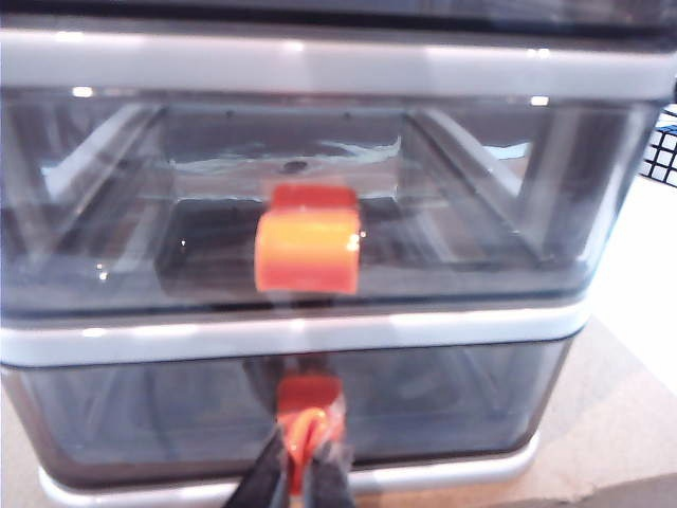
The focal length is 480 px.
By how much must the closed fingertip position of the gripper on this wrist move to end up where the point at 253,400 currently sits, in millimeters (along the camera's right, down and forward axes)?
(-12, -5, 15)

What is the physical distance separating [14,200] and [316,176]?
0.05 metres

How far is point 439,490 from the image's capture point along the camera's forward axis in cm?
13.0

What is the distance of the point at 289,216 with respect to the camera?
81 mm

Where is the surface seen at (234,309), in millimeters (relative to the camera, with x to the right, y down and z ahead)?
(-22, 11, 94)

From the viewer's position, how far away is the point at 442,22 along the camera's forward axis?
0.08 meters

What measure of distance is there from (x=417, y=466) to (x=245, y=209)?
85mm

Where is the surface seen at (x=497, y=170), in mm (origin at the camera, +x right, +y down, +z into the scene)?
(28, -16, 91)

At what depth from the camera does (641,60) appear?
0.08 metres

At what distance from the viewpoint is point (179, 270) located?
0.293ft

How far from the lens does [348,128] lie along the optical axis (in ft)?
0.27

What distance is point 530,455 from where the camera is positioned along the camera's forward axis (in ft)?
0.44

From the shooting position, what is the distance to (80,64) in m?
0.07

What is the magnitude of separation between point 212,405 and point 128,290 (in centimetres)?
3.5

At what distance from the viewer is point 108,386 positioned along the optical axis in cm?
10.3

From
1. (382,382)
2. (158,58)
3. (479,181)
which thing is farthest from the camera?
(382,382)

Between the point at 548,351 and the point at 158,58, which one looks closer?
the point at 158,58

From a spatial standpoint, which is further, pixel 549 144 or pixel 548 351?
pixel 548 351

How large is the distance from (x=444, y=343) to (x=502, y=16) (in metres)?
0.06

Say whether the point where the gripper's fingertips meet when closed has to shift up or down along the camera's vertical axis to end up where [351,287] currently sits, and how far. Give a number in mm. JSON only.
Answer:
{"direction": "up", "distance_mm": 33}

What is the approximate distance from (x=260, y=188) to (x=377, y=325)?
0.123 feet

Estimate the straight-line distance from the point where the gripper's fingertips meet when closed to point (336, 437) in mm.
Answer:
11

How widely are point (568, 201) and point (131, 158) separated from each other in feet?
0.27

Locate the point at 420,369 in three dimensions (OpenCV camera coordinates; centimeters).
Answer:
(1.7, 2.7, 11.2)

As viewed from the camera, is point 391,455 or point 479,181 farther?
point 391,455

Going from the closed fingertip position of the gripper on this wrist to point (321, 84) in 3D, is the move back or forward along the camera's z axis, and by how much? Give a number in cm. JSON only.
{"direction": "back", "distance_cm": 1.9}

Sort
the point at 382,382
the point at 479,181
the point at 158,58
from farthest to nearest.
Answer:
the point at 382,382 → the point at 479,181 → the point at 158,58
